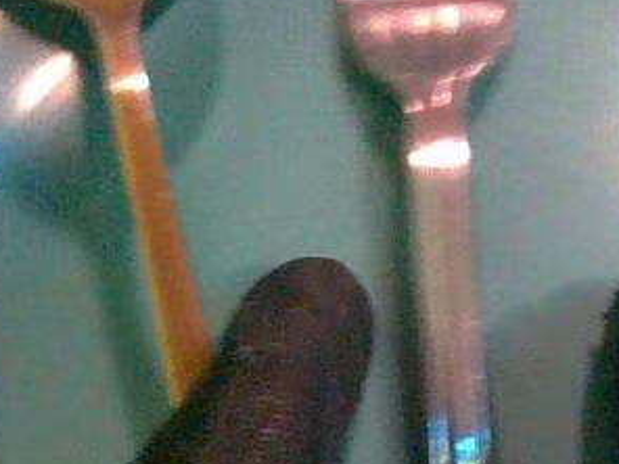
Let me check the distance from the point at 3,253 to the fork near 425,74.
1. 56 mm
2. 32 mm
1. 56 mm
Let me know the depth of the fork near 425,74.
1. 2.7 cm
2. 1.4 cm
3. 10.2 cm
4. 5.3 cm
3. 10.2 cm
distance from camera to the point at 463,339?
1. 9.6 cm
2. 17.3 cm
1. 9.6 cm
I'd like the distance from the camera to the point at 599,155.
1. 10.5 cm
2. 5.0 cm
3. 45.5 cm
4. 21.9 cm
1. 10.5 cm
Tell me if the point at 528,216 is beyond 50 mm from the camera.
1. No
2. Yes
2. Yes
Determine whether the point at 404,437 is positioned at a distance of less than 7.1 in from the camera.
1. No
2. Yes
2. Yes
